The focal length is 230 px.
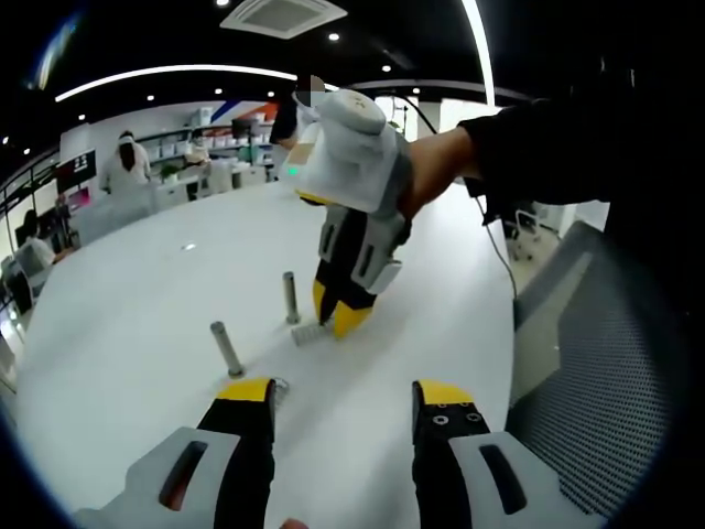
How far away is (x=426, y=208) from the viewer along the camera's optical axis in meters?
0.753

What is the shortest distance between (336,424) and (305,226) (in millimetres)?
453

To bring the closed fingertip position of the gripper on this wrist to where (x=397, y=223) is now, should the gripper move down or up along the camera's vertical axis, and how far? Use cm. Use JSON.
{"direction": "up", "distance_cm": 9.4}

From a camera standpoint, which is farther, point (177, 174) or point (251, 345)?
point (177, 174)

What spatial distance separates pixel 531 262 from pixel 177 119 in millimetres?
6176

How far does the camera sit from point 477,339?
225 millimetres

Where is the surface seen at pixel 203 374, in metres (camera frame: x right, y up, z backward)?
(-0.136, -0.093, -0.170)

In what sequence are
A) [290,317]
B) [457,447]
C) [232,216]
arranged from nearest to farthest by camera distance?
[457,447], [290,317], [232,216]

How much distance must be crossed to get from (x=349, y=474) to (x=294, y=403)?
7.2 cm

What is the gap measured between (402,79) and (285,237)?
4.901 metres

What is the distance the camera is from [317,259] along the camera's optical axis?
0.383 metres

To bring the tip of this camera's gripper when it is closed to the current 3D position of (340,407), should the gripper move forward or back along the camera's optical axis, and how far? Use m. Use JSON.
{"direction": "forward", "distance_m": 0.046}

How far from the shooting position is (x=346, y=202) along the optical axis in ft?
0.461

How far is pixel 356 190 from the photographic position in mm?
135

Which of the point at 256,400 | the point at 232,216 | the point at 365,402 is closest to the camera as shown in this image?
the point at 256,400

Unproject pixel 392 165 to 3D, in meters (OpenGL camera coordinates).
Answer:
(0.027, 0.069, -0.136)

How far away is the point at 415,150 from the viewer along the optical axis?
6.40 inches

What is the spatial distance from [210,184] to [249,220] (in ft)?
7.849

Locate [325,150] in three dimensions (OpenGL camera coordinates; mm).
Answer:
(-14, 71, -121)

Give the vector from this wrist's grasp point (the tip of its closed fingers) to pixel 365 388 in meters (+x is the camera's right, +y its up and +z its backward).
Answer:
(0.009, -0.037, -0.062)

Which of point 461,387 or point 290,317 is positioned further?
point 290,317

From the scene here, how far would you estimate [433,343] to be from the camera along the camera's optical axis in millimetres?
224

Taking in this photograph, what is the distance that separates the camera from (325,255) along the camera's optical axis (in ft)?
0.720

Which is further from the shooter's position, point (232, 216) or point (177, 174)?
point (177, 174)

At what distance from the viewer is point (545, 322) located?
21.5 centimetres

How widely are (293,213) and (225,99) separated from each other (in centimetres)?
479.6

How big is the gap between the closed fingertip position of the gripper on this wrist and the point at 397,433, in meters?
0.071
